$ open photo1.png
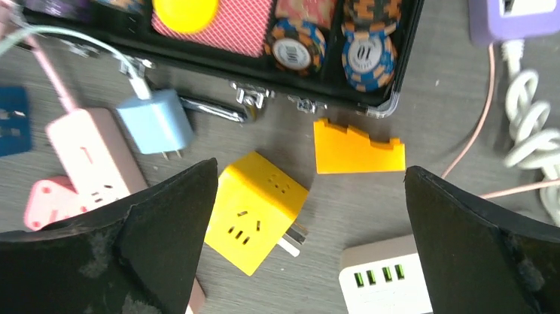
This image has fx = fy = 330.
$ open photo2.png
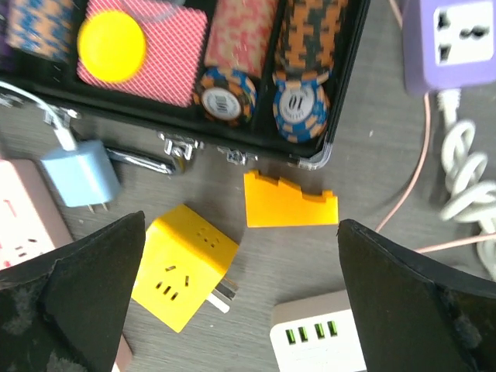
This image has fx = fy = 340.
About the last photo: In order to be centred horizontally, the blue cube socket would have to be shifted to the right.
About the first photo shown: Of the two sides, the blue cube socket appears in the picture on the left.
